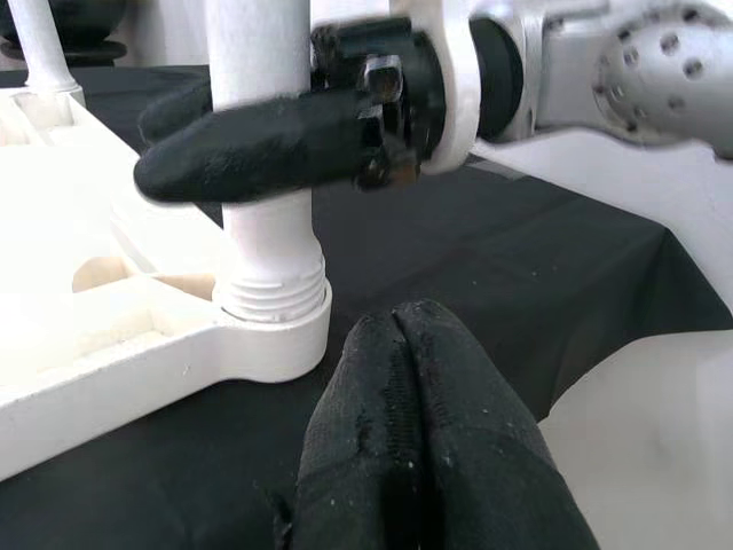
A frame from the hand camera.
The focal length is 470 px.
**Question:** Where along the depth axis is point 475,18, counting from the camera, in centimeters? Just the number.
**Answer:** 17.0

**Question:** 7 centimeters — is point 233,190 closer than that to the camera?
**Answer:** No.

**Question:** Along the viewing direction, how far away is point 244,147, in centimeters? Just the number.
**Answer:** 13.1

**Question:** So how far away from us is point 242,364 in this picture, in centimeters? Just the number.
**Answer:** 21.6

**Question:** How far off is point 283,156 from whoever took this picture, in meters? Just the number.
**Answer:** 0.135

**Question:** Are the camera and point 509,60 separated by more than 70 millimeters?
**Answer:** Yes.

